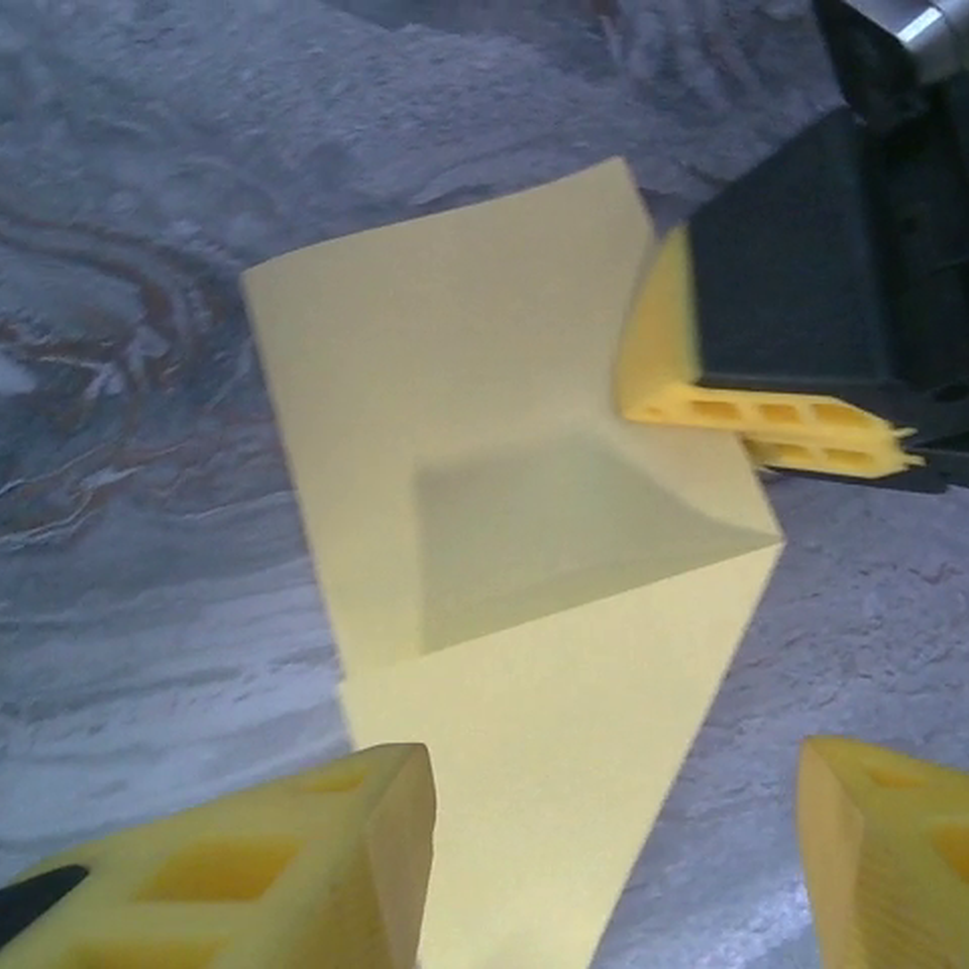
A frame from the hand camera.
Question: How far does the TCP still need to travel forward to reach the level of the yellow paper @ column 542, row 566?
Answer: Measured along the approach axis, the fingertips are short of the yellow paper @ column 542, row 566 by 3 in.

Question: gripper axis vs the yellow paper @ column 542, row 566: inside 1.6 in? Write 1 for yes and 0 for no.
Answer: 1

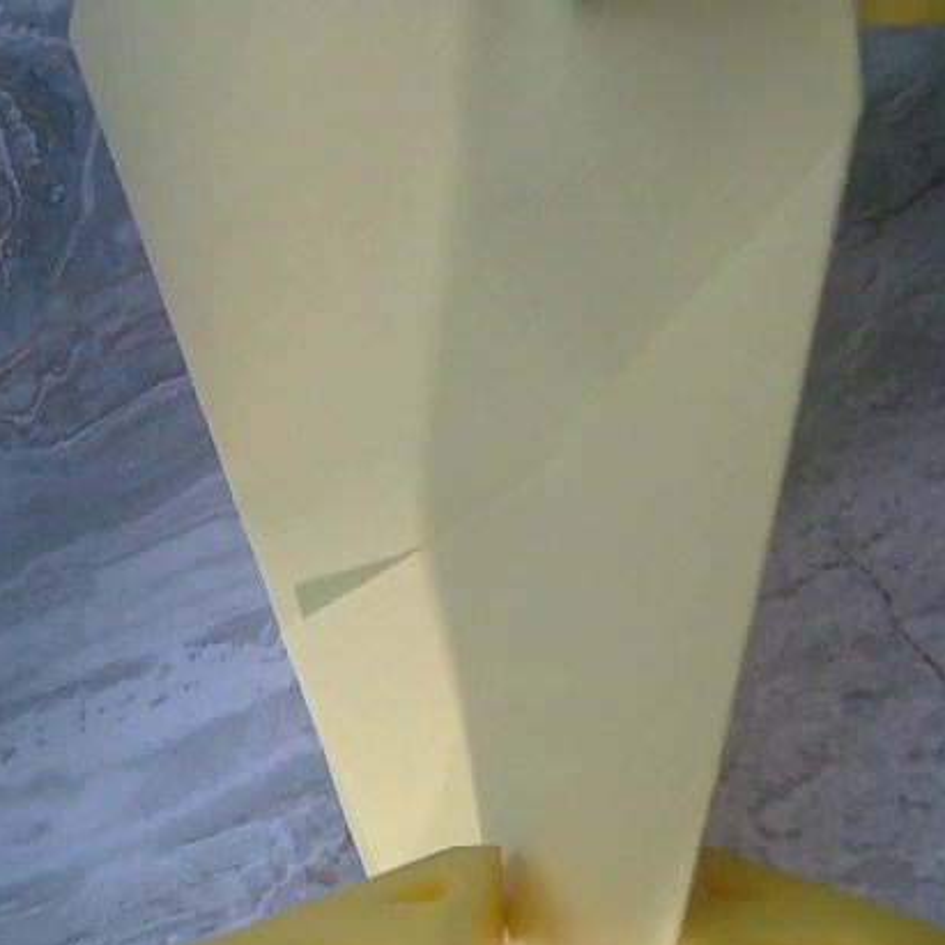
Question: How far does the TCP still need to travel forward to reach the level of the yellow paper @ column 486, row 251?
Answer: Measured along the approach axis, the fingertips are short of the yellow paper @ column 486, row 251 by 2 in.

